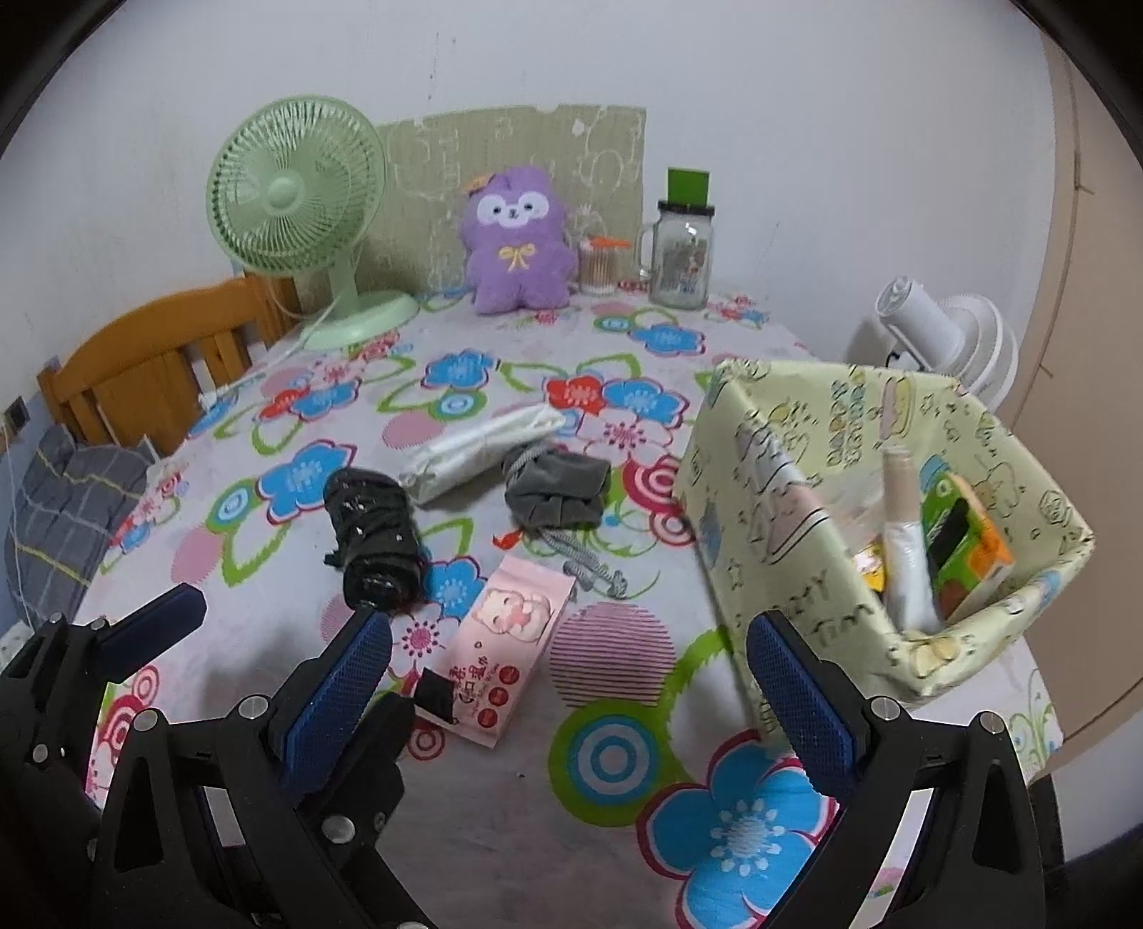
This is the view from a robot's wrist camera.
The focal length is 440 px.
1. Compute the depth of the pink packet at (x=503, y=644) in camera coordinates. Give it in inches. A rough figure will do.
7 inches from the camera.
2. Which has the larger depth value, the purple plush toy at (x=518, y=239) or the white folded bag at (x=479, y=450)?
I think the purple plush toy.
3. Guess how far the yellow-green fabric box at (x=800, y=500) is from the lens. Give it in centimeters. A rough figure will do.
Estimated at 12 centimeters.
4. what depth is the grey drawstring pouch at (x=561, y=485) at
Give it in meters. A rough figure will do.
The camera is 0.22 meters from the grey drawstring pouch at (x=561, y=485).
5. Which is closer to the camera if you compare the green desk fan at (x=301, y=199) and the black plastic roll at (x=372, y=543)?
The black plastic roll, I think.
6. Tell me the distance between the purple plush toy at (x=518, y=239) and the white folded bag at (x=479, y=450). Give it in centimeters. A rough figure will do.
Around 37 centimeters, point to point.
